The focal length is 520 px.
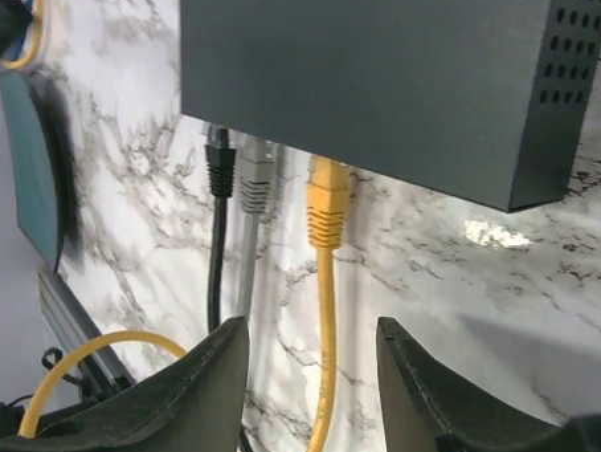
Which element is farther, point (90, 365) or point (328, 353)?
point (90, 365)

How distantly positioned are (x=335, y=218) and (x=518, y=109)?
80 millimetres

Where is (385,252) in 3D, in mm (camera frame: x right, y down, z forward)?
(29, 9, 173)

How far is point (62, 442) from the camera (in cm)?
6.6

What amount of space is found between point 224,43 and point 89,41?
0.243m

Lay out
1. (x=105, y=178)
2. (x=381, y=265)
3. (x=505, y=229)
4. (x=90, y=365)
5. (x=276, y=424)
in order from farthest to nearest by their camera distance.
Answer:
1. (x=90, y=365)
2. (x=105, y=178)
3. (x=276, y=424)
4. (x=381, y=265)
5. (x=505, y=229)

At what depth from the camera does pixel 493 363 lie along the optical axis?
14.3 cm

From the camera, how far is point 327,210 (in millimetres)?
170

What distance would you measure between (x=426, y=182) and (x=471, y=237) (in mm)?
31

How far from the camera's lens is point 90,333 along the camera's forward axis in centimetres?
53.6

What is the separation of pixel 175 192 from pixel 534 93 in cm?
23.6

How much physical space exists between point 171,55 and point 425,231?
18.7 centimetres

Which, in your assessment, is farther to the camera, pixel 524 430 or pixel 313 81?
pixel 313 81

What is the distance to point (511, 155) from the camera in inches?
4.10

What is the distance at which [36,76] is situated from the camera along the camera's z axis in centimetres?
53.3

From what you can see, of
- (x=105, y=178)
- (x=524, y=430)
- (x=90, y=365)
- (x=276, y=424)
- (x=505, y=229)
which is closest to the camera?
(x=524, y=430)

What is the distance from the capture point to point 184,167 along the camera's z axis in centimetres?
29.0

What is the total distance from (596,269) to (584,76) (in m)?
0.044

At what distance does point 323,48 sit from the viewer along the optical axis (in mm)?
146

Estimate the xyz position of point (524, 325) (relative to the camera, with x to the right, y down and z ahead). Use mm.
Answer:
(60, 26, 134)

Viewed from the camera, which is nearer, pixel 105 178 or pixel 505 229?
pixel 505 229

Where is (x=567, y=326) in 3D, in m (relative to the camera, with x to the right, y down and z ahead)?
(0.067, 0.025, 0.124)

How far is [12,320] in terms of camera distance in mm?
703
